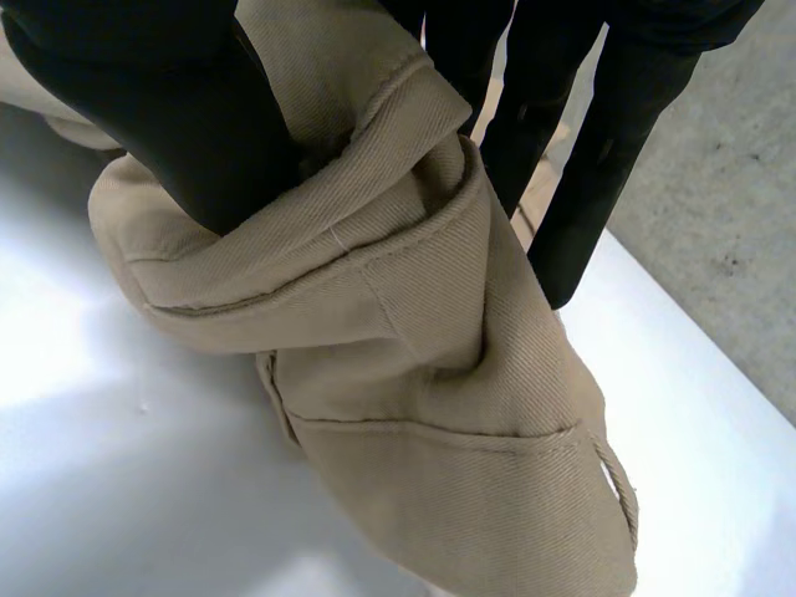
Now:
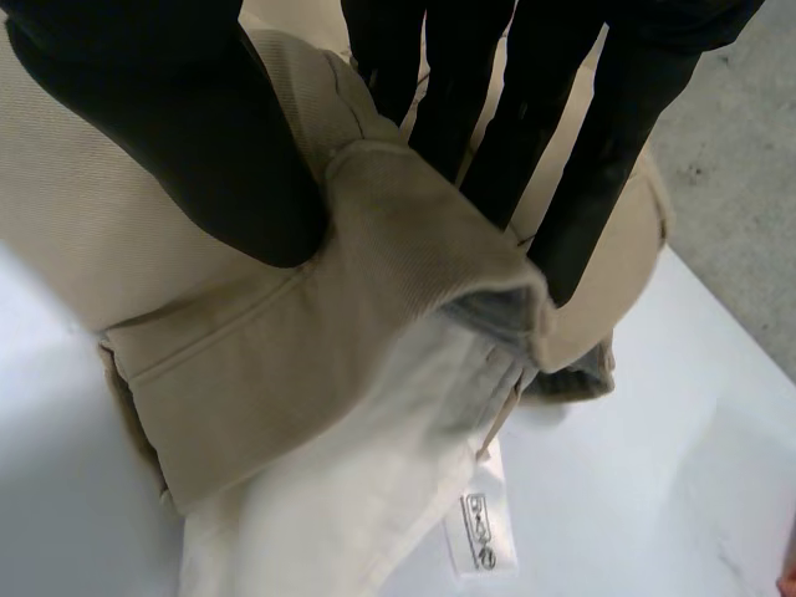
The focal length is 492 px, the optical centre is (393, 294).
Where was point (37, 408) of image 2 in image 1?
[96, 486]
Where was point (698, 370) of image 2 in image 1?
[750, 470]
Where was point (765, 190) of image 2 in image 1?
out of view
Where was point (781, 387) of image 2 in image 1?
out of view
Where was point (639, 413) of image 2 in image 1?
[693, 517]
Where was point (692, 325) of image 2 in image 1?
[738, 420]
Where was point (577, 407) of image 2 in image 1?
hidden
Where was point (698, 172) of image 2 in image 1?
[734, 262]
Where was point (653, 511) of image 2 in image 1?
out of view
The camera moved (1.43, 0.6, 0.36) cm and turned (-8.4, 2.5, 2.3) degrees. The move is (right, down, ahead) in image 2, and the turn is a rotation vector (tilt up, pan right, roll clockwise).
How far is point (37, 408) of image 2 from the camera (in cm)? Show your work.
Match in image 1: (96, 486)
Lens distortion: small
Corrected for the turn = (96, 486) rotated by (8.4, -2.5, -2.3) degrees = (87, 422)
Parallax in x = 87 − 37 = 50 px
Pixels from centre = 87 − 393 = -306 px
Depth = (focal length × move right − pixels from centre × move ahead) ÷ parallax = (492 × 1.43 − (-306) × 0.36) ÷ 50 = (703.56 − (-110.16)) ÷ 50 = 813.72 ÷ 50 = 16.3 cm
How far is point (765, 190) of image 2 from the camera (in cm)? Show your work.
Match in image 1: out of view, so can't triangulate
Estimated depth ≈ 53.1 cm
